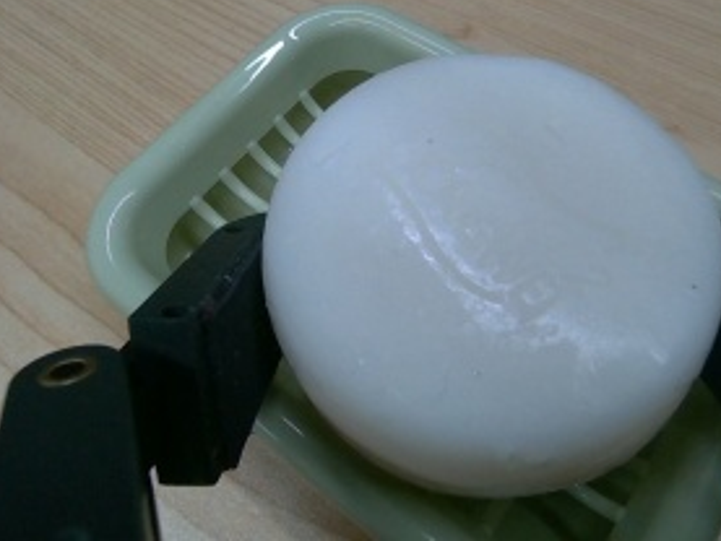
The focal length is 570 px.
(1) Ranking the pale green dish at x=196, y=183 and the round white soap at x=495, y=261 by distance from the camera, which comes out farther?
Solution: pale green dish
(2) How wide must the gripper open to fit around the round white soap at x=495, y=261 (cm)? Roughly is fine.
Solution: 6
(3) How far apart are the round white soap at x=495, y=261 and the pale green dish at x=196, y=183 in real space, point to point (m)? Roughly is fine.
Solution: 0.08
